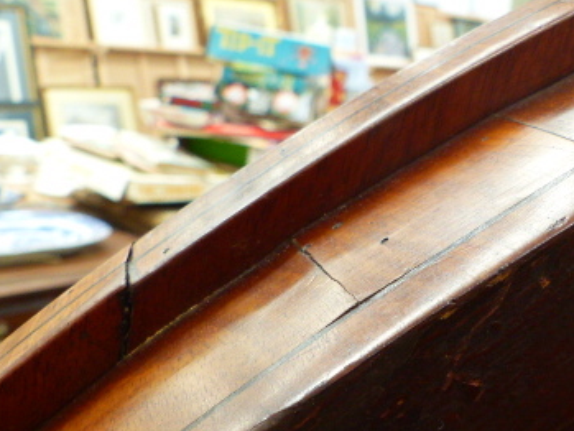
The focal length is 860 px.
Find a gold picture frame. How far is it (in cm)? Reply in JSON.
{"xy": [89, 107], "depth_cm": 296.2}
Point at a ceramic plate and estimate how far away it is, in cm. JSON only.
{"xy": [5, 232], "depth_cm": 177.5}
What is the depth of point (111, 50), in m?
3.020
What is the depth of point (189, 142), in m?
2.246
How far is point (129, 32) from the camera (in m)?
3.034
